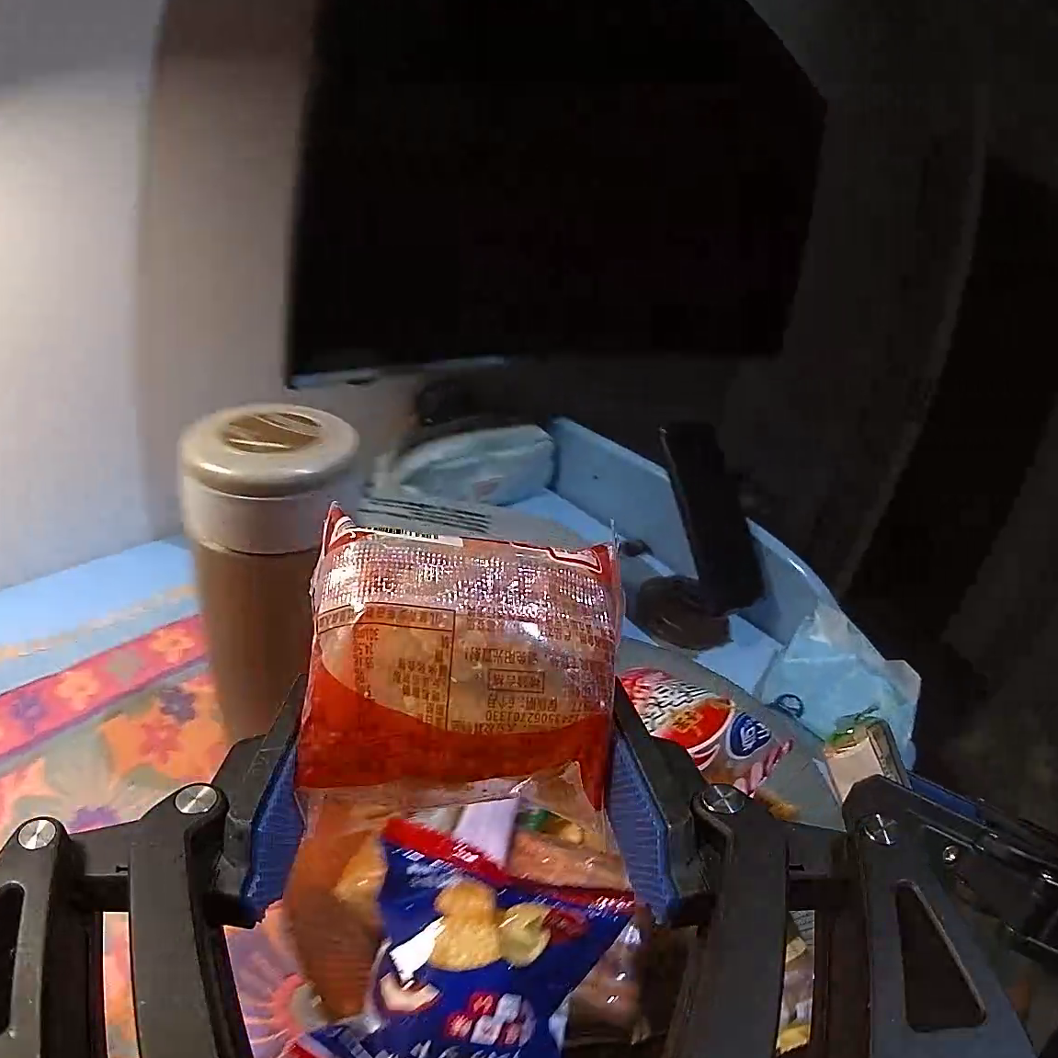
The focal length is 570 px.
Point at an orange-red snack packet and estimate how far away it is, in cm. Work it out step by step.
Pixel: (462, 657)
Endpoints: (312, 650), (613, 680)
Size in pixels = sqrt((613 - 312)^2 + (680 - 650)^2) = 302 px
Physical size ≈ 5.4 cm
Distance from the camera = focal length * physical size / size in pixels = 570 * 5.4 / 302 = 10.2 cm
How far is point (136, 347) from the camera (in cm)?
36.8
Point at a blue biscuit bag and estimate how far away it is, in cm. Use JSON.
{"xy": [483, 952], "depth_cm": 13.5}
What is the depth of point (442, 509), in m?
0.416
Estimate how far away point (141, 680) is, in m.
0.321
